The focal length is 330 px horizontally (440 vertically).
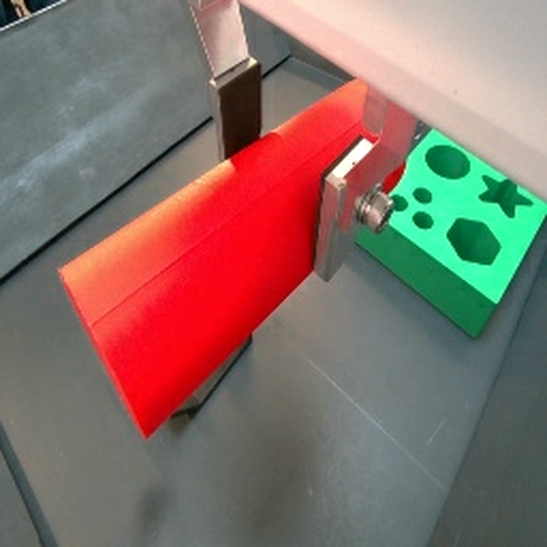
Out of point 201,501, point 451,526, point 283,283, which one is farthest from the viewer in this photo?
point 201,501

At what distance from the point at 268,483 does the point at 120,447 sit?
0.144m

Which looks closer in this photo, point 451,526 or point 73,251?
point 451,526

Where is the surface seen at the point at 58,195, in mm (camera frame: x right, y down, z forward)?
(-289, -81, 458)

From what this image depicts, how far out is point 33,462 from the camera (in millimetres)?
316

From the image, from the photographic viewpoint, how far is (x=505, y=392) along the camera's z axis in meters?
0.305

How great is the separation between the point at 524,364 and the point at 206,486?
1.011 feet

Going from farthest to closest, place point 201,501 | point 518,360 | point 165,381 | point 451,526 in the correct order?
point 518,360 > point 201,501 > point 451,526 > point 165,381

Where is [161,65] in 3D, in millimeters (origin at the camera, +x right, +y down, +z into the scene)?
(-174, -256, 542)

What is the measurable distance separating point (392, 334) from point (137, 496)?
0.912 ft

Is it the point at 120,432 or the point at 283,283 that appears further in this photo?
the point at 120,432

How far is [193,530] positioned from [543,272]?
424mm

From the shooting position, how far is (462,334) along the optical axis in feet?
1.164

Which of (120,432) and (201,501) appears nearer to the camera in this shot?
(201,501)

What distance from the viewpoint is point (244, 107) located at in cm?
15.7

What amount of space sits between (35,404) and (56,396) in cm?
2.1

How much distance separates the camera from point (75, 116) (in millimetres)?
477

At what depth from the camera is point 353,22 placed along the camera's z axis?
72 mm

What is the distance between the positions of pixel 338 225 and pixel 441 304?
0.946ft

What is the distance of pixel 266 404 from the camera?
330 mm

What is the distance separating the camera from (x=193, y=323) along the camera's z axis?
0.111m

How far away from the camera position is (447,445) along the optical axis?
302 millimetres

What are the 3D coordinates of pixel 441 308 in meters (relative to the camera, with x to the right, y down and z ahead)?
(0.191, 0.029, 0.365)
